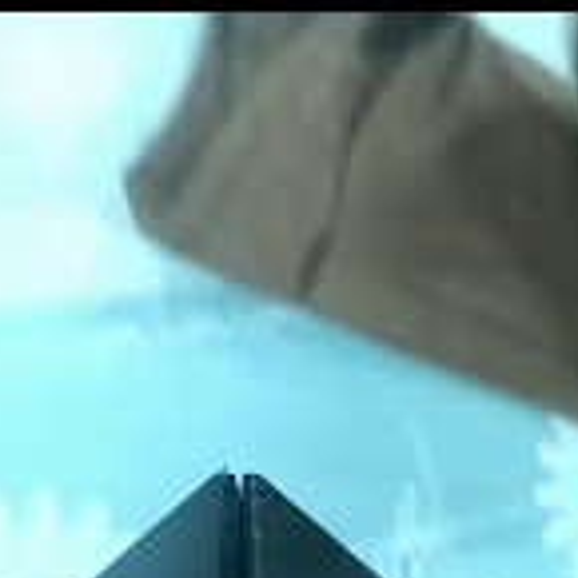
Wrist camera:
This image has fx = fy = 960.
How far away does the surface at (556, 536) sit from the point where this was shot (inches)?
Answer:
Looks like 18.4 in.
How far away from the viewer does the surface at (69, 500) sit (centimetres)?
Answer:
Approximately 36.8 cm.
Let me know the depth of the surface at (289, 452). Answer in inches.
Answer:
Roughly 16.2 in from the viewpoint.
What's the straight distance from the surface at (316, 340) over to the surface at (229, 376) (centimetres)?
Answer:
Somewhere around 4.5 cm.
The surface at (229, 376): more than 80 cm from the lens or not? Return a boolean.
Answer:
False
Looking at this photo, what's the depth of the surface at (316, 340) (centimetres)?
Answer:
Approximately 42.6 cm.
